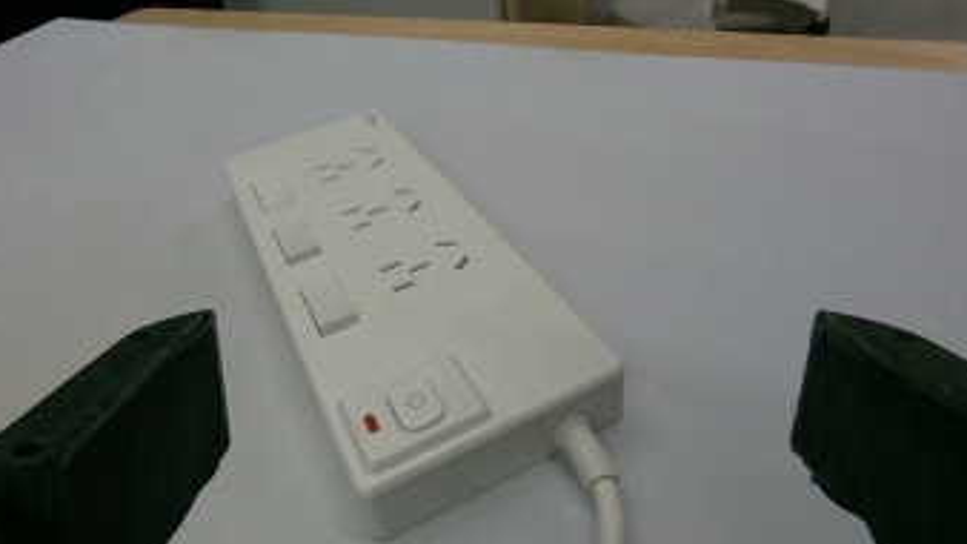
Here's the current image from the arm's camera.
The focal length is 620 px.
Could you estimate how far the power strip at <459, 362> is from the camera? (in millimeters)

~192 millimeters.

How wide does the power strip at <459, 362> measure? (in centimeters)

~8.4 centimeters.

